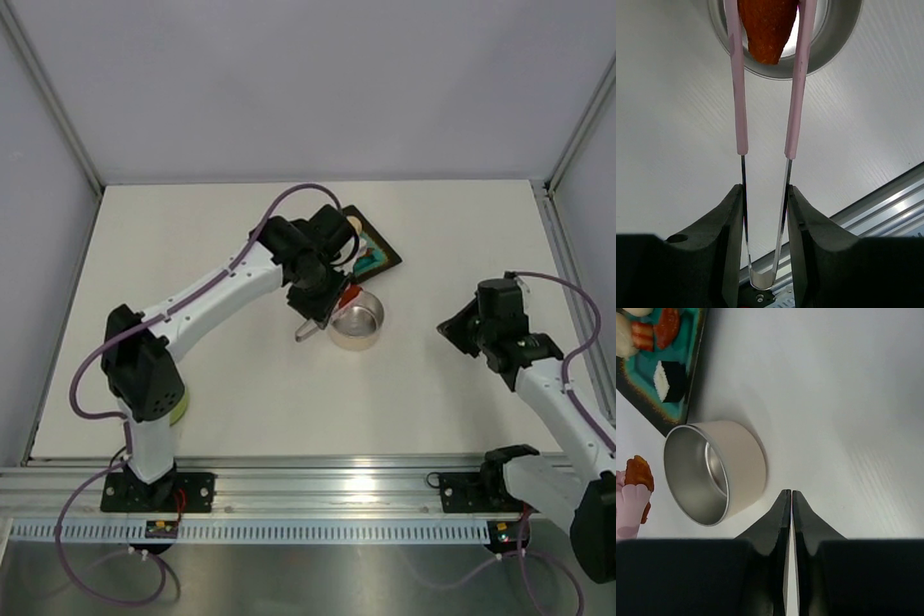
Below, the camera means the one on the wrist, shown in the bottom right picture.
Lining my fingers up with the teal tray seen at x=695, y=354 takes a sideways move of 11.0 centimetres left.
